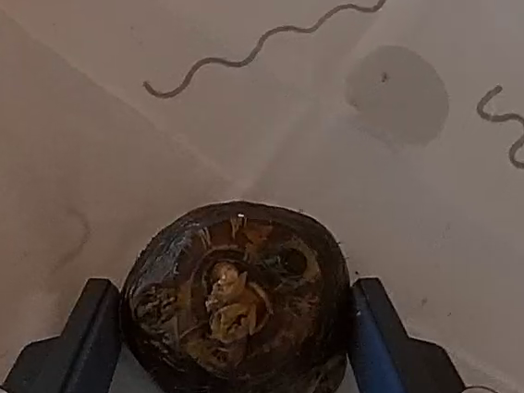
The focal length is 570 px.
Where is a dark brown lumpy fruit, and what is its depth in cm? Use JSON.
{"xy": [236, 311], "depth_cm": 10.2}
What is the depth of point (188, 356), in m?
0.101
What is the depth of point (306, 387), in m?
0.107
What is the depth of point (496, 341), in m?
0.125
